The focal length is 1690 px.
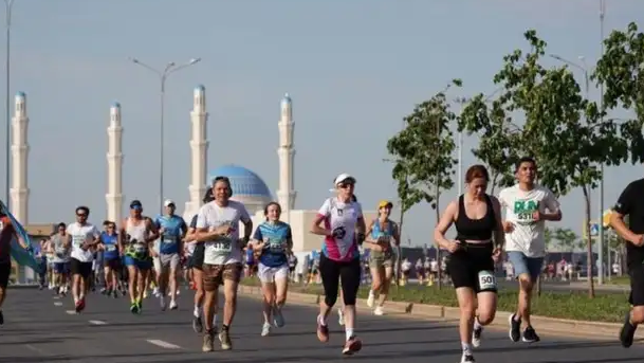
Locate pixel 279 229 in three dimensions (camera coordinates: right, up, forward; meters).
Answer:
(-0.53, -0.60, 21.21)

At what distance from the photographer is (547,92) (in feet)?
99.2

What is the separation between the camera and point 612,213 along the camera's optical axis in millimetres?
13577

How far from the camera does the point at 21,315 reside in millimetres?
28677

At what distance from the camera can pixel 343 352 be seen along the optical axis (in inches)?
649

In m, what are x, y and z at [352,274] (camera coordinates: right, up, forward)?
(0.30, -0.92, 16.74)

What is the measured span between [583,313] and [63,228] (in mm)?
17845

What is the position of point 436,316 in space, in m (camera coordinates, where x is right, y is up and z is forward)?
(1.90, -2.25, 28.10)

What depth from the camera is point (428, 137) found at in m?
45.7

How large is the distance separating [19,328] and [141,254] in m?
4.28

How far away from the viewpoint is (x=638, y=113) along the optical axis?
28360 millimetres

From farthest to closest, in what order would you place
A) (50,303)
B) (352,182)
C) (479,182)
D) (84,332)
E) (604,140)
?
(50,303) > (604,140) > (84,332) > (352,182) > (479,182)

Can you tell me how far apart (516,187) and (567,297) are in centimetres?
1212

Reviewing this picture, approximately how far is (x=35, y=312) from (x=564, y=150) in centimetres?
989

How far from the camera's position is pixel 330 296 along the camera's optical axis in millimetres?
17108

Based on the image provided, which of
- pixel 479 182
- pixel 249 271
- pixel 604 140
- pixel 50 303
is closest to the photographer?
pixel 479 182

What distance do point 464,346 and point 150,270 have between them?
17.5 metres

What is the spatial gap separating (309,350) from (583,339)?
408 centimetres

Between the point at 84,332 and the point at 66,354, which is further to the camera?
the point at 84,332

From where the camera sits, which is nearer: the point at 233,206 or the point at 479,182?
the point at 479,182

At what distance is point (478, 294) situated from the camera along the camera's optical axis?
1436cm

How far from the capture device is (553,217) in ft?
58.2

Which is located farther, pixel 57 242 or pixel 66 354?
pixel 57 242
